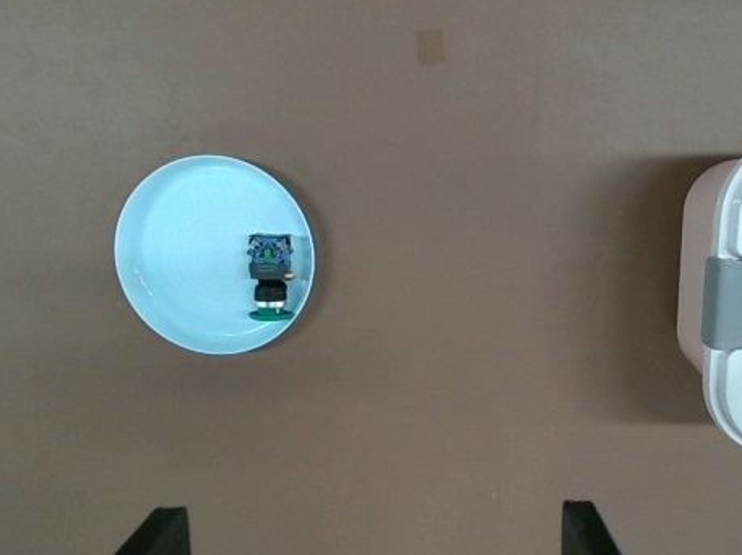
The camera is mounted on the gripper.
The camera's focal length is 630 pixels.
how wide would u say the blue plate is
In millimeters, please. ~185 millimetres
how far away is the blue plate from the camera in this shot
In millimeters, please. ~587 millimetres
